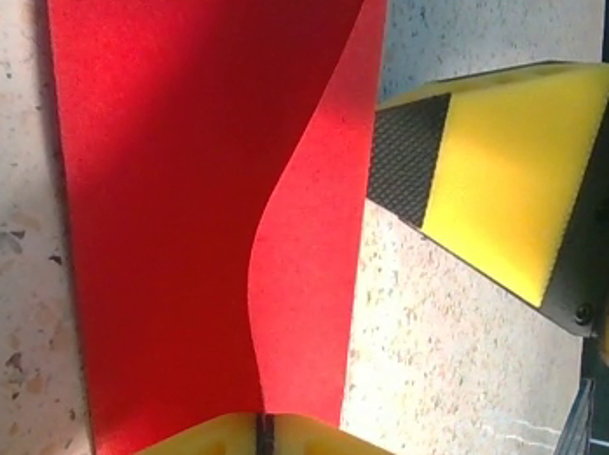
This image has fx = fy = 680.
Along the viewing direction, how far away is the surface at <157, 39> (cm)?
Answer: It's roughly 9.8 centimetres from the lens.
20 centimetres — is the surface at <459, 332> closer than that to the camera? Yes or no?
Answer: no
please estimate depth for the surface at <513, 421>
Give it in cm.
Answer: About 36.8 centimetres from the camera.
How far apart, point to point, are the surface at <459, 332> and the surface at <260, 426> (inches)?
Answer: Just about 7.5 inches.
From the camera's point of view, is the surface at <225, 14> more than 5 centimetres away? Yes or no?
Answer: yes
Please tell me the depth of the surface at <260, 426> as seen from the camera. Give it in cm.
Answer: Roughly 8.4 centimetres from the viewpoint.
